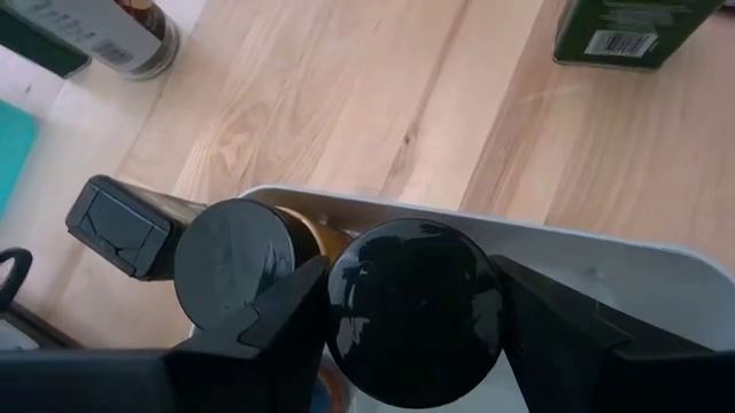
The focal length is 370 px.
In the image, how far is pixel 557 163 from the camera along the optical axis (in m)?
0.211

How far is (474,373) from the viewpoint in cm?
8.2

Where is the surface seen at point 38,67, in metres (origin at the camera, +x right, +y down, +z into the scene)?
(-0.277, -0.119, 0.307)

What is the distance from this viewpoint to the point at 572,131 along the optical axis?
0.697 feet

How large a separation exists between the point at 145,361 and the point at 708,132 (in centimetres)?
26.6

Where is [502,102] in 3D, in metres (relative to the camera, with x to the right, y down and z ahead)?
(0.080, -0.065, 0.224)

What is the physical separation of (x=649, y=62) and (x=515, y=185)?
10.0 cm

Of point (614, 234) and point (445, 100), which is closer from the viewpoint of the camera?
point (614, 234)

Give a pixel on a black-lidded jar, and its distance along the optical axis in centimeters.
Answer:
[414,277], 8.4 centimeters

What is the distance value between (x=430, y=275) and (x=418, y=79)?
18.3cm

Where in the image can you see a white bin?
[598,247]

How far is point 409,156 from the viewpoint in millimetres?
229

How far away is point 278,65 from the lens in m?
0.260

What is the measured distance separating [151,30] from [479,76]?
0.224m

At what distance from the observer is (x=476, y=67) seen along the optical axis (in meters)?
0.231

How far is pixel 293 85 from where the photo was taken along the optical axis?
25.5 centimetres

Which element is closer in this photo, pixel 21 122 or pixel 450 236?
pixel 450 236

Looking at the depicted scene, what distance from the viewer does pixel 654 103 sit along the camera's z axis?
0.676 feet

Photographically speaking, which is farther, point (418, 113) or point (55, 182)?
point (55, 182)
